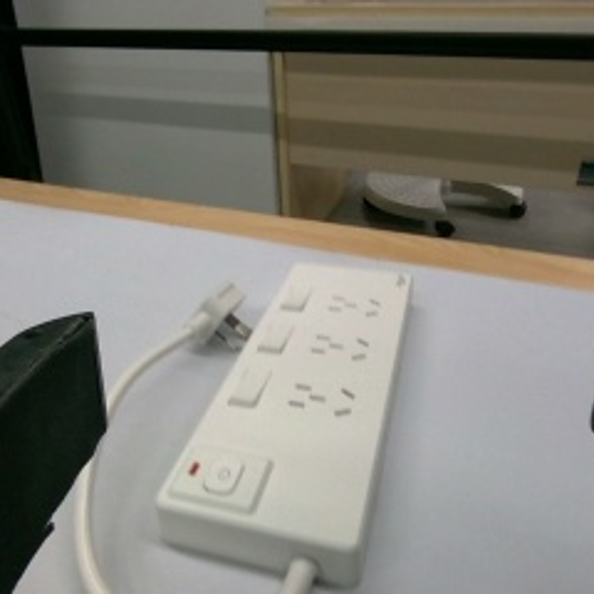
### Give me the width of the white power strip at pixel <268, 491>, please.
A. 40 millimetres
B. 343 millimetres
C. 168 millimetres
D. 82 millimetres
D. 82 millimetres

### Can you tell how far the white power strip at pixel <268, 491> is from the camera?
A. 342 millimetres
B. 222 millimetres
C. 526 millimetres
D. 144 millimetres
B. 222 millimetres

